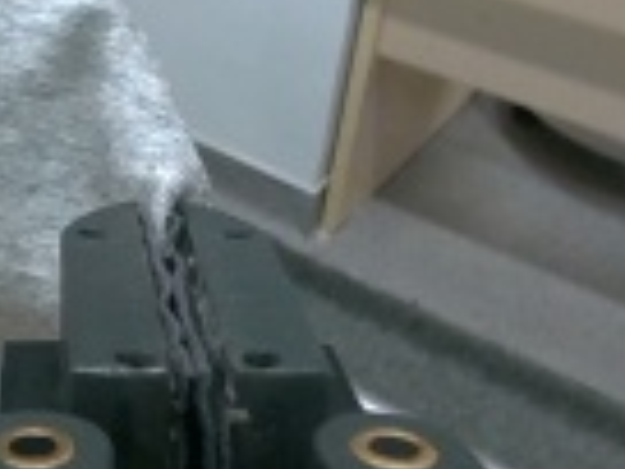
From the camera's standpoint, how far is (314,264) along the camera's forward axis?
5.138ft

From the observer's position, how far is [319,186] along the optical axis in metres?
1.59

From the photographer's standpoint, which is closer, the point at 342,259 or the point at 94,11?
the point at 94,11

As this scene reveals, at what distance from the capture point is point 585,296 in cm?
160.0

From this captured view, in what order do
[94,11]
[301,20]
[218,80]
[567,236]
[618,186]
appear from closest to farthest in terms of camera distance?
[94,11] < [301,20] < [218,80] < [567,236] < [618,186]

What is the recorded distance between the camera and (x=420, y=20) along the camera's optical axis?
1.40 metres

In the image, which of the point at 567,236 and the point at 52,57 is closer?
the point at 52,57

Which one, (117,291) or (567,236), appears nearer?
(117,291)

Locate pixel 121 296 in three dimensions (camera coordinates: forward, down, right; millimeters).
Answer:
(89, 6, -17)

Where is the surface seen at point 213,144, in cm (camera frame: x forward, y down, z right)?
(165.0, -14.7, -16.5)

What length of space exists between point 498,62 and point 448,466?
1.35 m

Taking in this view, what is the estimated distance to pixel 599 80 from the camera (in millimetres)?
1332

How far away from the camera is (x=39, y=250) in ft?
0.45

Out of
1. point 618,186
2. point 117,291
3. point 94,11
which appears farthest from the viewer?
point 618,186

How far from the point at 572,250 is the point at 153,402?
5.430ft

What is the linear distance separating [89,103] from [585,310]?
1502mm

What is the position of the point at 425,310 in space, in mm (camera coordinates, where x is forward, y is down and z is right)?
(1521, 109, 152)

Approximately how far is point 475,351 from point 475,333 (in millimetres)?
37

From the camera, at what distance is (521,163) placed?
1.87 m

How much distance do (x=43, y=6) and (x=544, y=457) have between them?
1.28m

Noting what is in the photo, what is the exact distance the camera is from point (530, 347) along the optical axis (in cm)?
149.1

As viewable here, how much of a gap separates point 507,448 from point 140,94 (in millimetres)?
1261

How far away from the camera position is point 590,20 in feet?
4.26
